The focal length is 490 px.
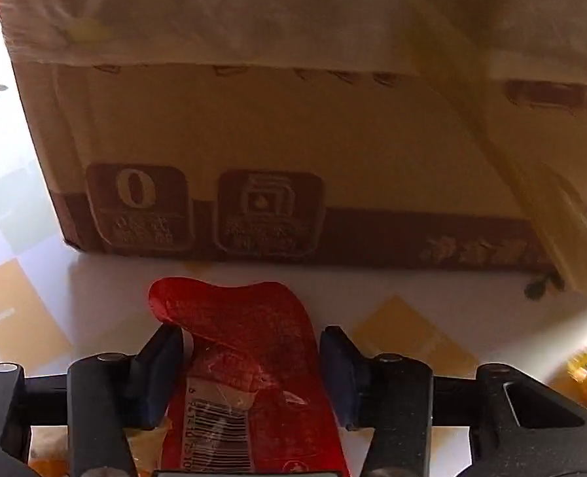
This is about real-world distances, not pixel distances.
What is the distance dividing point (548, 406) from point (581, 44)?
0.095m

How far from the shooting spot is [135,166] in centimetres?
14.6

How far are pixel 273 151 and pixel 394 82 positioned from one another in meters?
0.041

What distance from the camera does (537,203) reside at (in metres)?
0.157

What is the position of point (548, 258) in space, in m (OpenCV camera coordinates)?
(0.107, 0.009, 0.185)

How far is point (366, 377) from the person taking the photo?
10.4 centimetres

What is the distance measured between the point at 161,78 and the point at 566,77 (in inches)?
4.48

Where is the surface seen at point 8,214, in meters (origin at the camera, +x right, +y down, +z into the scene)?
(-0.129, -0.010, 0.196)

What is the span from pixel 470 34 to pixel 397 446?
9.7cm

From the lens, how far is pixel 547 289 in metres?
0.201

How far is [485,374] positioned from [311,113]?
81 millimetres

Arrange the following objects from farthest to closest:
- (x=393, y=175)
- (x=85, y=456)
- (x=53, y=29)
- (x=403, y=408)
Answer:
(x=393, y=175)
(x=53, y=29)
(x=403, y=408)
(x=85, y=456)

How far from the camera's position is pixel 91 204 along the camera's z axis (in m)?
0.160

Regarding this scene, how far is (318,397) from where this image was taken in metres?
0.134

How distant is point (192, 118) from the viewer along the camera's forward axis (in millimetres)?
132

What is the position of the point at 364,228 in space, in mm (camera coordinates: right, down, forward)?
(25, -4, 171)

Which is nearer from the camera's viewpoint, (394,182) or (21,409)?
(21,409)

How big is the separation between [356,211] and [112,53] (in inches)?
3.65

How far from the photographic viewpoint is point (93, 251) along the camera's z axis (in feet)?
0.598

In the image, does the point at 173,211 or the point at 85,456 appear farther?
the point at 173,211

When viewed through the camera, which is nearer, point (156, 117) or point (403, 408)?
point (403, 408)

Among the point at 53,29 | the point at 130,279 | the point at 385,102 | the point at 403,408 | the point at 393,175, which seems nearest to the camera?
the point at 403,408

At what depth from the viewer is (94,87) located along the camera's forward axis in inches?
4.82
